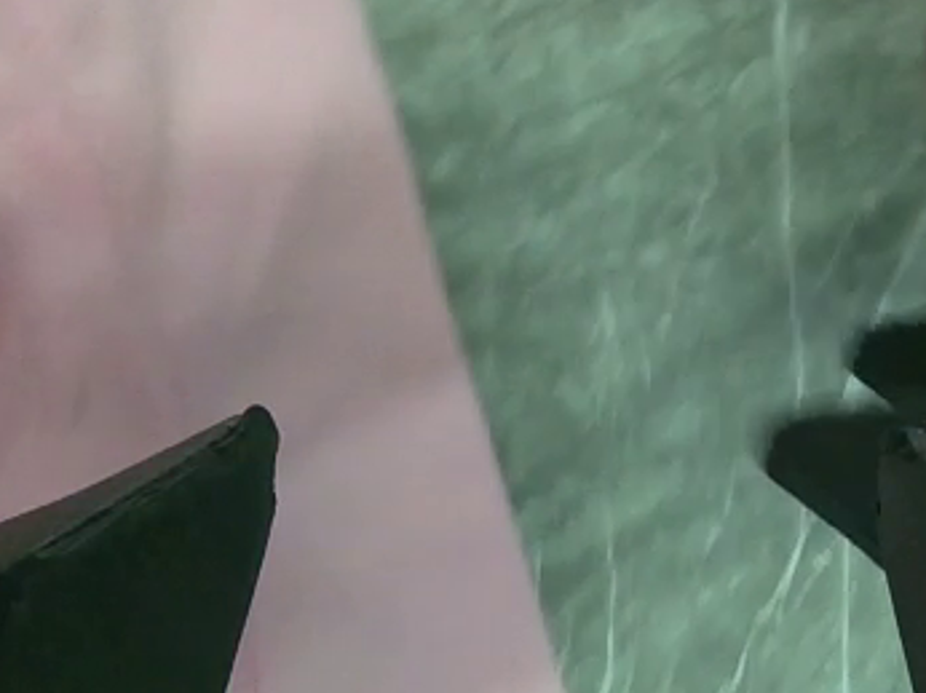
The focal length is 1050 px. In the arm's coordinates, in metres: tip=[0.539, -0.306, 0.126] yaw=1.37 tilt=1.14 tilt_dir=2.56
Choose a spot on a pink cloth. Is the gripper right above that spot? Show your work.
Pink cloth: at (92, 207)
Going straight down, the gripper lands at: (298, 440)
Error right in the image ≈ -0.045 m
Error up in the image ≈ 0.045 m
Image right, in the arm's axes = (cos(yaw), sin(yaw)) = (cos(1.37), sin(1.37)) = (0.199, 0.980)
Image up, in the arm's axes = (-sin(yaw), cos(yaw)) = (-0.980, 0.199)
Move = error right × image right + error up × image up = -0.045 × (0.199, 0.980) + 0.045 × (-0.980, 0.199) = (-0.053, -0.035) m
Target = tip + move = (0.539, -0.306) + (-0.053, -0.035) = (0.486, -0.341) m
Length of the move = √((-0.053)² + (-0.035)²) = 0.064 m
Lined up (within 0.02 m)? 0.064 ≥ 0.02, so no
